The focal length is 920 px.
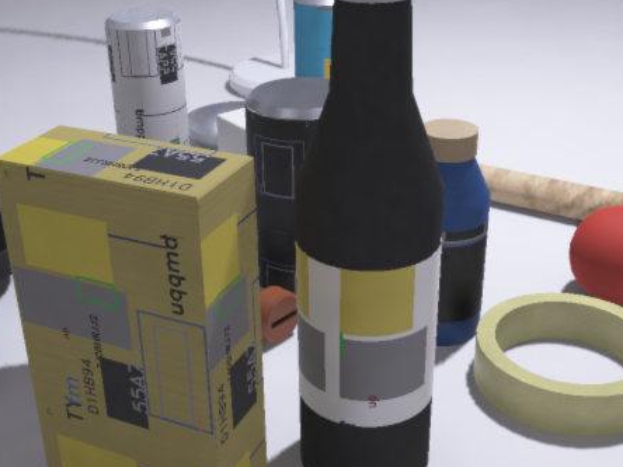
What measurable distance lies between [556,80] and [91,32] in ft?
1.843

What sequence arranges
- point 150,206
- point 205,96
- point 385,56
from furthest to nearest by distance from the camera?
point 205,96
point 385,56
point 150,206

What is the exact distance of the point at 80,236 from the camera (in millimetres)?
315

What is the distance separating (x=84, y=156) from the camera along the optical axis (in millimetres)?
319

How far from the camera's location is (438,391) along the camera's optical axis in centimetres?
47.4

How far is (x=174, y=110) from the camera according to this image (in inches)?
26.00

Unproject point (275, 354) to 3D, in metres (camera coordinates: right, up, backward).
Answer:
(-0.020, -0.066, -0.506)

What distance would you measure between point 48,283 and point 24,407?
6.25 inches

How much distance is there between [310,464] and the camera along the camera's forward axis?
16.29 inches

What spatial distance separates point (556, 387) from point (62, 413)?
227 mm

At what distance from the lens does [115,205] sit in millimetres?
302

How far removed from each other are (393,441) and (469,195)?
0.470ft

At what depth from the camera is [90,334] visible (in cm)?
33.4

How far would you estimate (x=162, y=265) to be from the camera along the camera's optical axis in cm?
30.5

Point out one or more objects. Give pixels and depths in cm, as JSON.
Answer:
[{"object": "can", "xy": [148, 75], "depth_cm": 63.9}, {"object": "bottle", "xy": [368, 240], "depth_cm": 34.7}]

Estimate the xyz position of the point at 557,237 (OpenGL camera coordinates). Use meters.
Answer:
(0.167, -0.003, -0.626)

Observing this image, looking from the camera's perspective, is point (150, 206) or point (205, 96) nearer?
point (150, 206)
